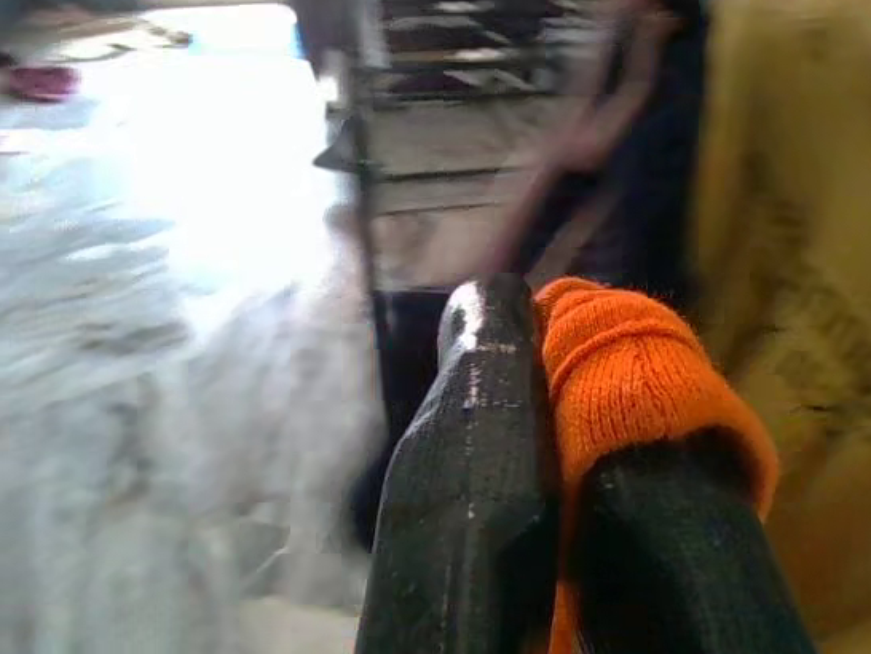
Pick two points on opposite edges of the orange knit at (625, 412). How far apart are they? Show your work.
Physical span ≈ 1.8 cm
Endpoints: (554, 420), (739, 401)
Span in pixels = √((739 - 554)² + (420 - 401)²) = 186 px
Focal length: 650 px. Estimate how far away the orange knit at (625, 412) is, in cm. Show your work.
Depth = focal length · physical span / span in pixels = 650 · 1.8 / 186 = 6.3 cm
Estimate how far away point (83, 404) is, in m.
0.984
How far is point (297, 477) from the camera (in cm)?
91.7
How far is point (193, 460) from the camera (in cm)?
92.6
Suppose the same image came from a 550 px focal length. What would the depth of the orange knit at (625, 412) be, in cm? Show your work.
Depth = focal length · physical span / span in pixels = 550 · 1.8 / 186 = 5.3 cm
